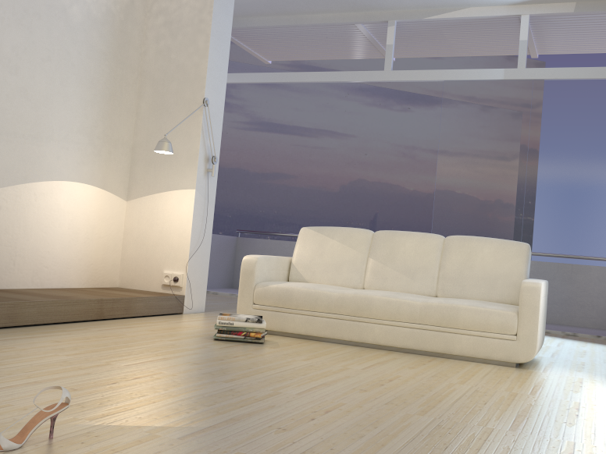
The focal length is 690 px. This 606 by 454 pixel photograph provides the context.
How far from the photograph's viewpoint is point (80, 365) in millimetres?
3261

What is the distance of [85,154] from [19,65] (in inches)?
36.8

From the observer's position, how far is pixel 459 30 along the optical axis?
8360 mm

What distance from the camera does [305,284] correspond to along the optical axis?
5142 mm

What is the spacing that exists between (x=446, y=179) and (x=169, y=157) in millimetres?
3249

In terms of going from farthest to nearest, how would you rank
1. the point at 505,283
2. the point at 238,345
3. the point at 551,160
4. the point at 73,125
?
1. the point at 551,160
2. the point at 73,125
3. the point at 505,283
4. the point at 238,345

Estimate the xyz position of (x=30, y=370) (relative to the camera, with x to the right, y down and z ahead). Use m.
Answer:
(-1.18, 0.62, 3.06)

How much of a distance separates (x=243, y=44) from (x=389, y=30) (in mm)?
2493

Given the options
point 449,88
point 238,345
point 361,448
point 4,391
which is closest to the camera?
point 361,448

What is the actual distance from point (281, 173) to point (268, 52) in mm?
3166

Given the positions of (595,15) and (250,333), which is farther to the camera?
(595,15)

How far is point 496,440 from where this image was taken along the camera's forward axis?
247 centimetres

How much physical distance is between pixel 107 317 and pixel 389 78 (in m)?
4.60

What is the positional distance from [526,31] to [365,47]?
2512mm

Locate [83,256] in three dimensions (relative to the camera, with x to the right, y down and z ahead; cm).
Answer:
(-184, 24, 587)

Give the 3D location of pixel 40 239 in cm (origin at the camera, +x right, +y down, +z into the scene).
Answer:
(-202, 9, 542)

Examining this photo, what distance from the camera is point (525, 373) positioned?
13.7ft

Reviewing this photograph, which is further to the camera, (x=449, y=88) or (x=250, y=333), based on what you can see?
(x=449, y=88)

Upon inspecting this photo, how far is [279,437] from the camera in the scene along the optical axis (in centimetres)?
228

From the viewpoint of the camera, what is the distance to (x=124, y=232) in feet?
20.8

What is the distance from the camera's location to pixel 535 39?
842 cm

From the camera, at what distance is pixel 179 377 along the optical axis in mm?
3152

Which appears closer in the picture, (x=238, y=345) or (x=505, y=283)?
(x=238, y=345)
